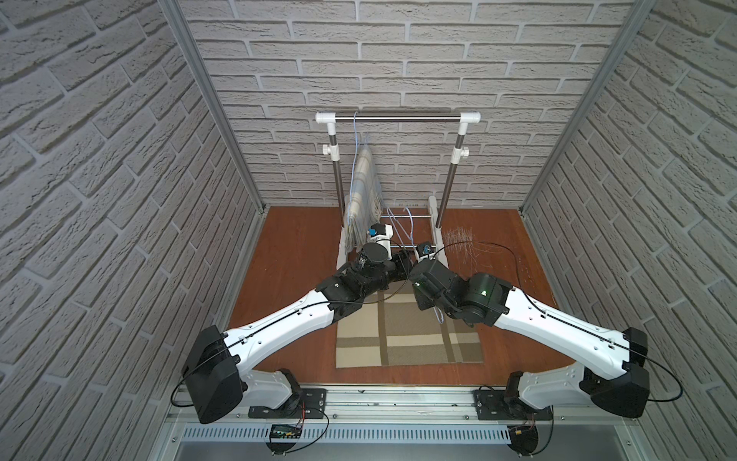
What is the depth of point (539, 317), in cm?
44.6
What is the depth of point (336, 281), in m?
0.57
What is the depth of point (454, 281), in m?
0.52
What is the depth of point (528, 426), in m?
0.73
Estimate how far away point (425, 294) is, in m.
0.53
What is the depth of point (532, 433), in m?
0.73
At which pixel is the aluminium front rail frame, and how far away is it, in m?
(440, 423), 0.714 m
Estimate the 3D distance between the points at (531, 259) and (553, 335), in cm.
71.1
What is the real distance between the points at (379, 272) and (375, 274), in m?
0.009
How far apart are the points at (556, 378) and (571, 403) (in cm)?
4.7
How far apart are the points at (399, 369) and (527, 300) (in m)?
0.49
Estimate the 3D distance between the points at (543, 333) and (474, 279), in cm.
13.1
